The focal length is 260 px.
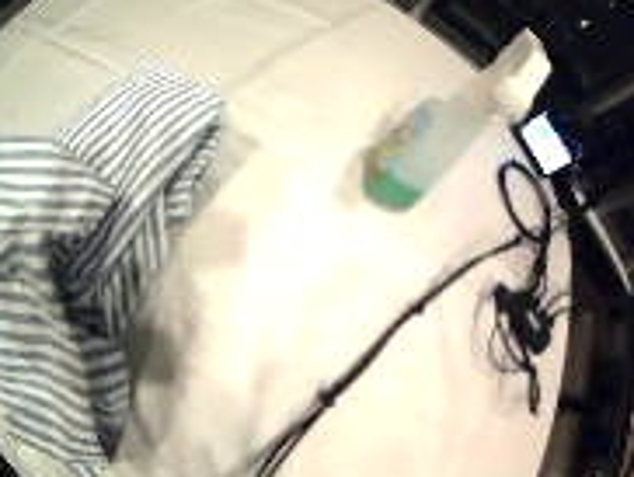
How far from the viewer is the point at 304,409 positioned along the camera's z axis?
18.6 cm

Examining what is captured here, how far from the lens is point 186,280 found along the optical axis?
194 mm

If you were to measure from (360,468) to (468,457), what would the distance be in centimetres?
14.2

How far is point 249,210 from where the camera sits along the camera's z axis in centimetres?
22.3

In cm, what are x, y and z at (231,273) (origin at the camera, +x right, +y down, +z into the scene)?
(-6.9, 2.8, 20.5)

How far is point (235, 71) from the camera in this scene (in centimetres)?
25.9

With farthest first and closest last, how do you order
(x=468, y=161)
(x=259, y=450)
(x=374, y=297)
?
(x=468, y=161) → (x=374, y=297) → (x=259, y=450)

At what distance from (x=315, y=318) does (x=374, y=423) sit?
11.3 cm

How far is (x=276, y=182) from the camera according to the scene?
23.7cm

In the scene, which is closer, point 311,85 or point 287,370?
point 287,370

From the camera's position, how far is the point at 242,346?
19.1 cm

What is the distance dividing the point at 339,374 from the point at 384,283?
0.297 feet

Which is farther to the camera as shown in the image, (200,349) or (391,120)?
(391,120)

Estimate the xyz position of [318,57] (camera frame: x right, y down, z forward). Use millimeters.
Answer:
(3, -238, 304)

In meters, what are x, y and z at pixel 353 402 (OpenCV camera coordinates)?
(0.032, 0.142, 0.202)

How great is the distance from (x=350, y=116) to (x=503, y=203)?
25.0 cm

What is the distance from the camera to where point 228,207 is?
21.9 cm

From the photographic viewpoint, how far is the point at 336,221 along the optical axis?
0.242 metres

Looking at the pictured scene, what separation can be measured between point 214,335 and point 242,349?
24mm

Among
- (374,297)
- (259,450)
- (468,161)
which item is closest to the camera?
(259,450)

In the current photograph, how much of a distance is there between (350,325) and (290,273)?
0.068 m

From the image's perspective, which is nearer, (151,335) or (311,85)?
(151,335)

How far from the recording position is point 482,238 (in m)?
0.294
